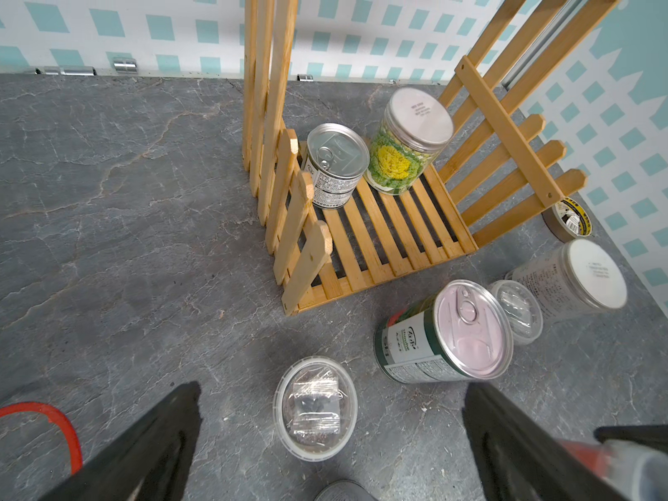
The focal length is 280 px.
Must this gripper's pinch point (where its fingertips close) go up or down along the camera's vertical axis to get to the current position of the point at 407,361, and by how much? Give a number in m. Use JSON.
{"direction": "down", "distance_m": 0.048}

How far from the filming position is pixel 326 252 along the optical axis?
0.551 feet

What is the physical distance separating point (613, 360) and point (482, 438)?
1.686 ft

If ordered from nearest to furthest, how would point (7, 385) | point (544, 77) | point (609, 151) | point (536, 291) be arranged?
1. point (7, 385)
2. point (544, 77)
3. point (536, 291)
4. point (609, 151)

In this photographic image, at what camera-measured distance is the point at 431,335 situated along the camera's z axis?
227mm

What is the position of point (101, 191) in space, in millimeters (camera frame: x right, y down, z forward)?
(-255, -60, 300)

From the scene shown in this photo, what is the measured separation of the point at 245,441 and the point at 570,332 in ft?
1.52

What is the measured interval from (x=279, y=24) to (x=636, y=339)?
0.65 meters

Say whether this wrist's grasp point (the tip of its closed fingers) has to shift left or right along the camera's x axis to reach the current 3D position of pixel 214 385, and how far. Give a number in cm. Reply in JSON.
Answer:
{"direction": "left", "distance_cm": 11.0}

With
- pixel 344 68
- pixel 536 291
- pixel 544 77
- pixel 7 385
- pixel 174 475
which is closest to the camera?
pixel 174 475

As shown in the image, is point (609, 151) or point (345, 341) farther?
point (609, 151)

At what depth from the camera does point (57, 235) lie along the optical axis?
0.893 feet

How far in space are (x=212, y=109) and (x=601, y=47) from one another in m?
0.77

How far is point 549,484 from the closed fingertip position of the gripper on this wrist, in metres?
0.06

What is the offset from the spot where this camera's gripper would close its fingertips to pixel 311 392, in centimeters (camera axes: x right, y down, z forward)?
(-1.7, 6.0, 13.4)

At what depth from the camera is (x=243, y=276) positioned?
0.31 metres

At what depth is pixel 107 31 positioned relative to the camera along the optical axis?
0.35m

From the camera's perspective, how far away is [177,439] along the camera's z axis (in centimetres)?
8.4

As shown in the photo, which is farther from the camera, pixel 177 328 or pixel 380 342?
pixel 380 342

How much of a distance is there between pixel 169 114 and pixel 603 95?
2.686 ft

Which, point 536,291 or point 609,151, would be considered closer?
point 536,291

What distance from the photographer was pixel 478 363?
0.729 feet

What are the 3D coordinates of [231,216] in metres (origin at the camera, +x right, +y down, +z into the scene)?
(-0.123, -0.039, 0.335)

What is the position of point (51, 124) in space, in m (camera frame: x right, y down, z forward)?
(-0.324, -0.136, 0.312)

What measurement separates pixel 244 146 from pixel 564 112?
735mm

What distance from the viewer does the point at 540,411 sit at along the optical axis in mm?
357

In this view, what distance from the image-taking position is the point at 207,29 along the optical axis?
0.39m
